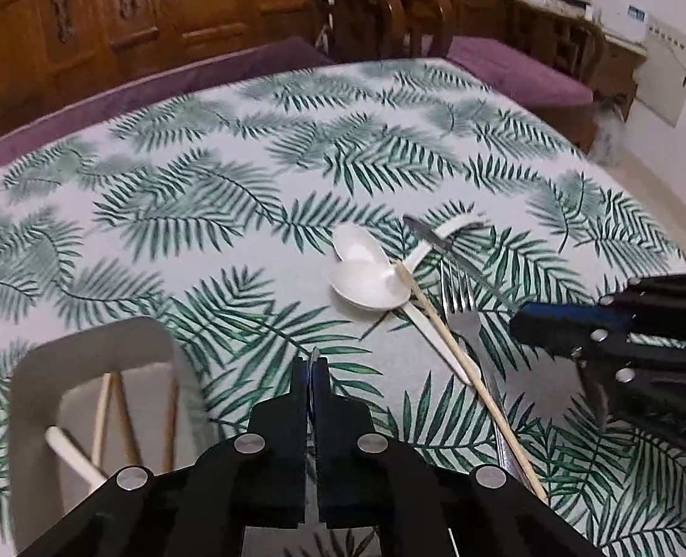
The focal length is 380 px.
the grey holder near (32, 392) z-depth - 0.178 m
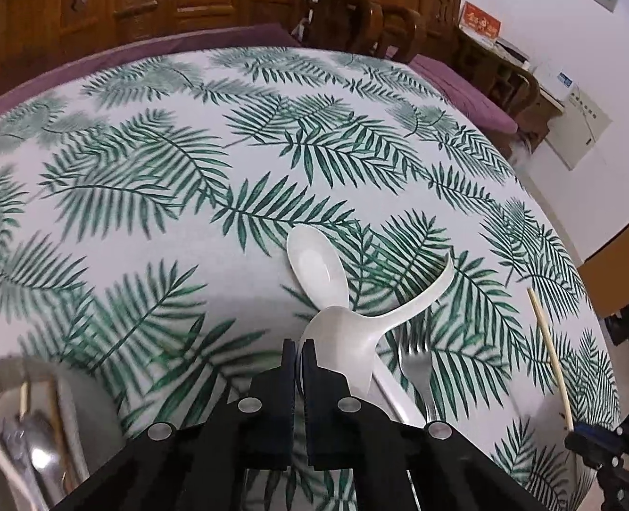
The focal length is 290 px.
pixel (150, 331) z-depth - 0.149 m
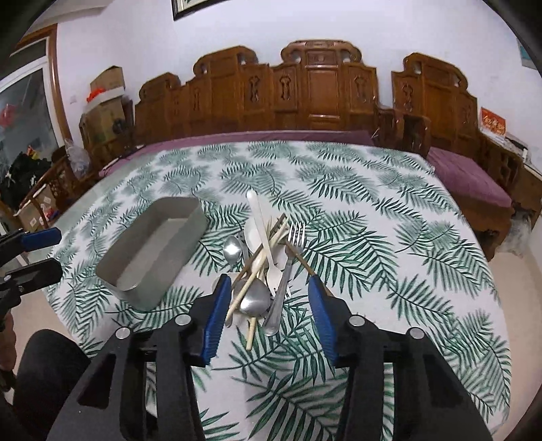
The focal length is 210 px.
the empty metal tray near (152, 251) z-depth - 0.338 m
